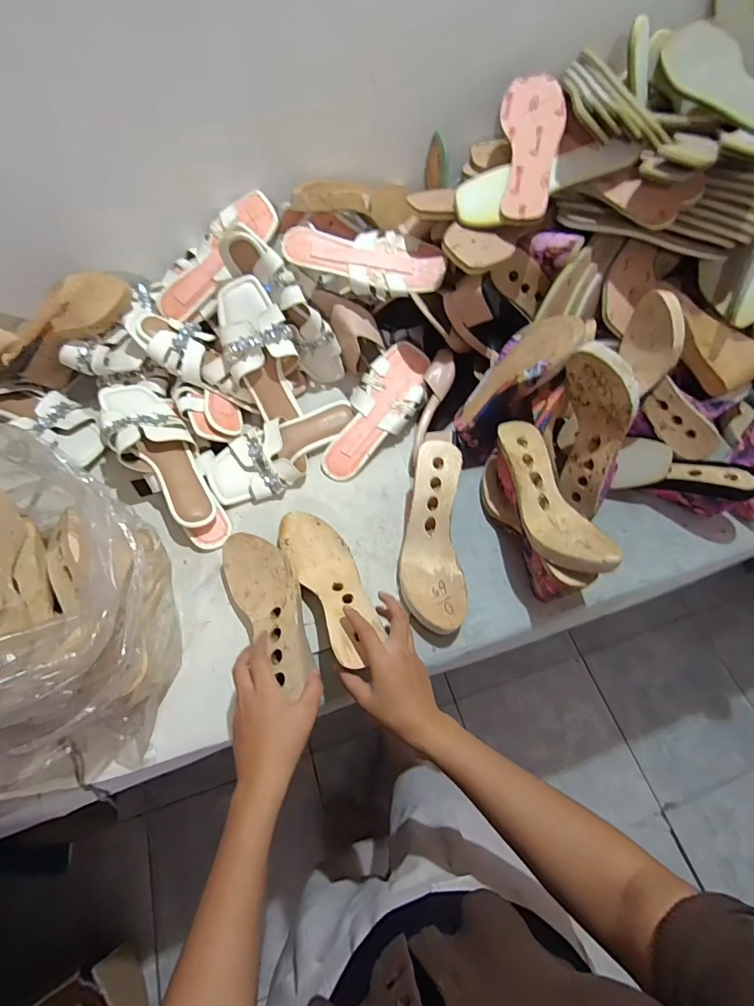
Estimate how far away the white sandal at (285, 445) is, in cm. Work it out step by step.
Edges: (206, 476), (353, 417)
Real size ≈ 23.8 cm
Apparent size = √((353 − 206)² + (476 − 417)²) = 158 px
Focal length ≈ 450 px
Depth = focal length × real size ÷ apparent size = 450 × 23.8 ÷ 158 = 67.8 cm
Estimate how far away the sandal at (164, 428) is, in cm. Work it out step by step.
Edges: (112, 385), (206, 524)
Real size ≈ 23.2 cm
Apparent size = √((206 − 112)² + (524 − 385)²) = 168 px
Depth = focal length × real size ÷ apparent size = 450 × 23.2 ÷ 168 = 62.1 cm
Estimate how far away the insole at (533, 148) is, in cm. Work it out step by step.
Edges: (532, 75), (532, 221)
Real size ≈ 19.9 cm
Apparent size = 221 − 75 = 146 px
Depth = focal length × real size ÷ apparent size = 450 × 19.9 ÷ 146 = 61.3 cm
